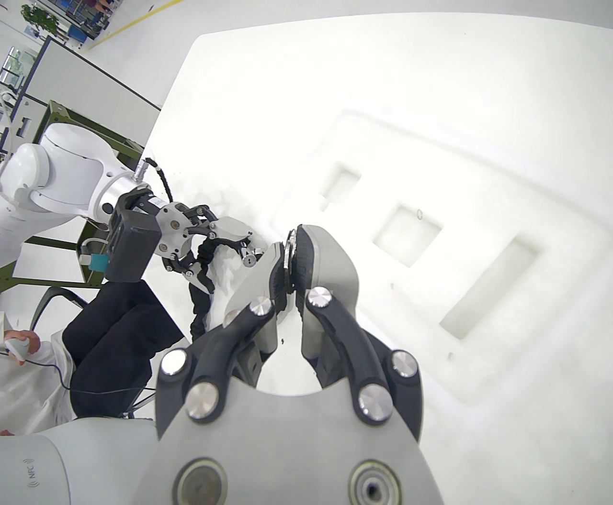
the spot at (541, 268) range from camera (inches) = 7.2
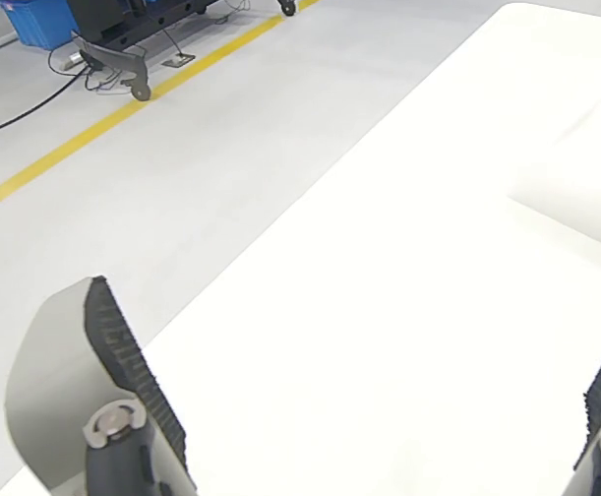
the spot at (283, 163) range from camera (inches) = 62.7
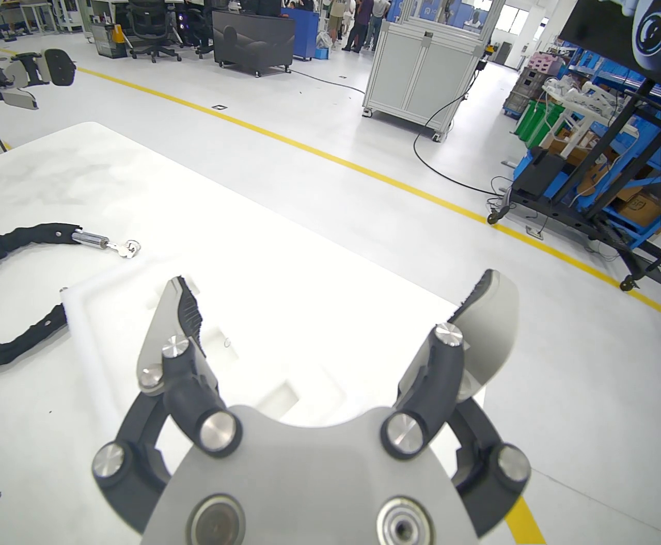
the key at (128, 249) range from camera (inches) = 14.3
